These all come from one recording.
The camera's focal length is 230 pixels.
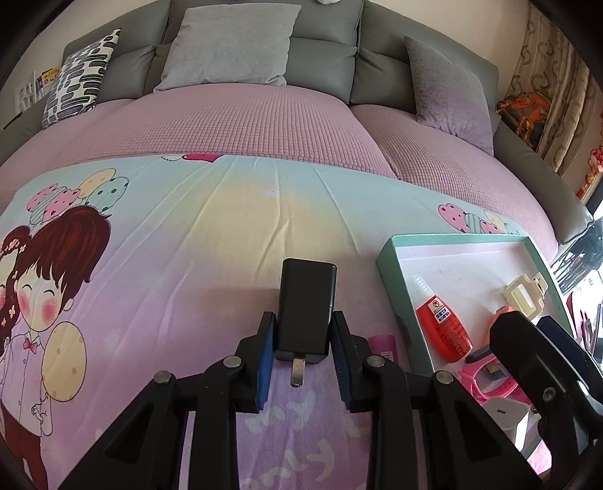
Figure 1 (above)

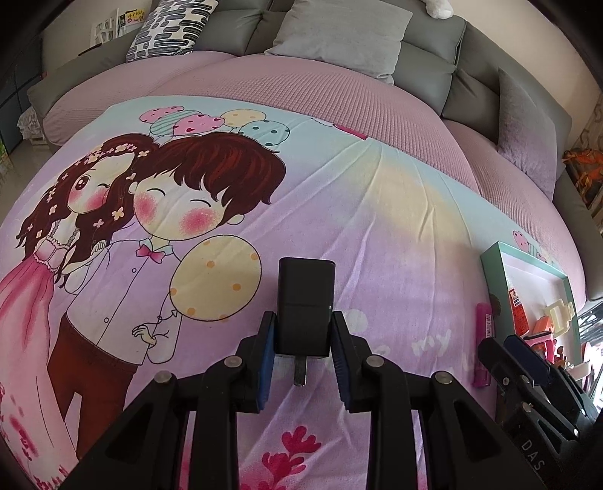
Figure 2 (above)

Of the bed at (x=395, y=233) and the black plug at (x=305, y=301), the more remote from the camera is the bed.
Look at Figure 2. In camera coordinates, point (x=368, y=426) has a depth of 11.5cm.
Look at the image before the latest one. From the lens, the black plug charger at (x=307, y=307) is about 11.4cm away.
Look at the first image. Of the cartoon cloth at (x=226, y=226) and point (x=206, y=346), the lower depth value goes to point (x=206, y=346).
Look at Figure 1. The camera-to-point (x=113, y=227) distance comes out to 16.0cm.
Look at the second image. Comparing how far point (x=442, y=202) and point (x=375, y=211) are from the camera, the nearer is point (x=375, y=211).
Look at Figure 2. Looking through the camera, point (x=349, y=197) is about 20.3cm away.
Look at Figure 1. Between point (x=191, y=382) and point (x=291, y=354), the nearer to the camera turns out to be point (x=191, y=382).
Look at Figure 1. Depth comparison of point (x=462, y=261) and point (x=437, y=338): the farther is point (x=462, y=261).
